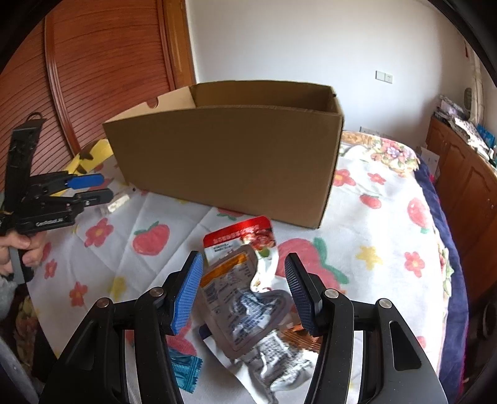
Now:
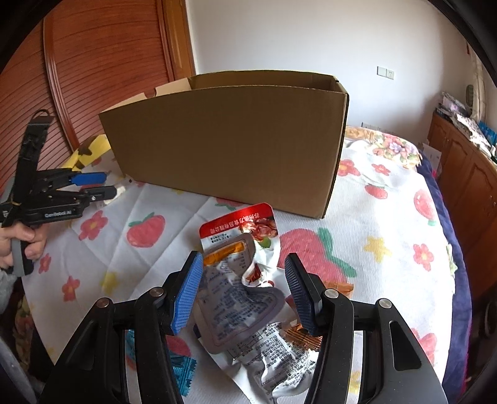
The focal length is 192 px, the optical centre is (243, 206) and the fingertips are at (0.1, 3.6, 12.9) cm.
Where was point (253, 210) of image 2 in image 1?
[253, 222]
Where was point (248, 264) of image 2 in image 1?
[253, 272]
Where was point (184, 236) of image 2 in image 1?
[188, 245]
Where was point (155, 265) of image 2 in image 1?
[161, 272]
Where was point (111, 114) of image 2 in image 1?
[115, 125]
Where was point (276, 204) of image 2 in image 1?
[274, 215]
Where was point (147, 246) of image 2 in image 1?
[153, 254]
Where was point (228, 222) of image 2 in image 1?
[230, 233]
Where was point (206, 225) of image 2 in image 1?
[209, 236]
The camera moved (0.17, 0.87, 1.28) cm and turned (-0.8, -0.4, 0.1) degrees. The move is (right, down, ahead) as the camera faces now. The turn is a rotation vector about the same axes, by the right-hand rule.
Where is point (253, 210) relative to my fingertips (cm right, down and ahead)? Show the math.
Same point in image 1: (253, 222)
Lens distortion: small
Corrected for the turn = (253, 222) rotated by (0.8, 0.4, -0.1) degrees = (254, 219)
Parallax in y = 219 − 210 = 9 px, too small to triangulate
Estimated depth ≈ 15.7 cm
Right of the camera = (x − centre x) × depth ÷ focal length = (253 − 243) × 15.7 ÷ 192 = 0.8 cm
Down from the camera = (y − centre y) × depth ÷ focal length = (210 − 206) × 15.7 ÷ 192 = 0.3 cm
Offset = (right, down, depth) − fingertips = (0.8, 0.3, 15.7) − (0.1, 3.6, 12.9) = (0.7, -3.3, 2.8) cm
Between the fingers? no
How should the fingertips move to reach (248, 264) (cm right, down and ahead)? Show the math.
Same point in image 1: (253, 272)
Lens distortion: small
Corrected for the turn = (253, 272) rotated by (0.8, 0.4, -0.1) degrees = (254, 269)
Parallax in x = 254 − 248 = 6 px, too small to triangulate
Estimated depth ≈ 12.9 cm
Right of the camera ≈ 0.3 cm
Down from the camera ≈ 4.1 cm
Offset = (right, down, depth) − fingertips = (0.3, 4.1, 12.9) − (0.1, 3.6, 12.9) = (0.2, 0.5, 0.0) cm
Between the fingers? yes
